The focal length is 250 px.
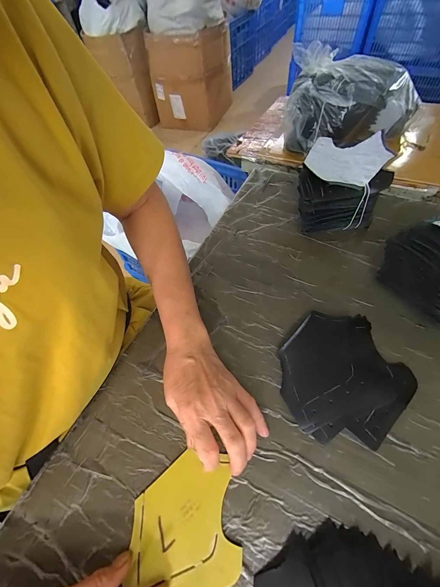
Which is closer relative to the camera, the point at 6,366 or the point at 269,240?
the point at 6,366

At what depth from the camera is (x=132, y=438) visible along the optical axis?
28.4cm

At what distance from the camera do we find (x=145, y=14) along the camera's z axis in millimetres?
1841

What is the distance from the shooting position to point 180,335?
292 millimetres

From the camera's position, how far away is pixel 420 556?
22.3 centimetres

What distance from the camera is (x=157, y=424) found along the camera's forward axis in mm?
291

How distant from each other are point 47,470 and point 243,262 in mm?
350

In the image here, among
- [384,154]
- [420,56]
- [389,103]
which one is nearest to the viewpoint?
[384,154]

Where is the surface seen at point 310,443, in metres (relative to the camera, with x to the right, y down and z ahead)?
(0.097, 0.161, 0.272)

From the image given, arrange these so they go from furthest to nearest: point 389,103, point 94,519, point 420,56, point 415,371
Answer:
point 420,56
point 389,103
point 415,371
point 94,519

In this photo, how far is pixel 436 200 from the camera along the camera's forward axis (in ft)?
1.541

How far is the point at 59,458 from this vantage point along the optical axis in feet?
0.902

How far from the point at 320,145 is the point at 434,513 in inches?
17.83

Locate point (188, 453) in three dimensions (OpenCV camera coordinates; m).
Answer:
(-0.034, 0.172, 0.274)

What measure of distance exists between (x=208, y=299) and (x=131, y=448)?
201mm

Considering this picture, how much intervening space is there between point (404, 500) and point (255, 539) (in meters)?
0.147

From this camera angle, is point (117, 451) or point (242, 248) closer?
point (117, 451)

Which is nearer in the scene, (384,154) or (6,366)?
(6,366)

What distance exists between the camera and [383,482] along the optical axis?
0.824 feet

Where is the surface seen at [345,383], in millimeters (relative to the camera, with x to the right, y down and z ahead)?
(143, 101, 288)

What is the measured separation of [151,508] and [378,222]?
1.652ft

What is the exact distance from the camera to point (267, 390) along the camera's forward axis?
0.302m

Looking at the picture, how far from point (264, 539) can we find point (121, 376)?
0.223 metres
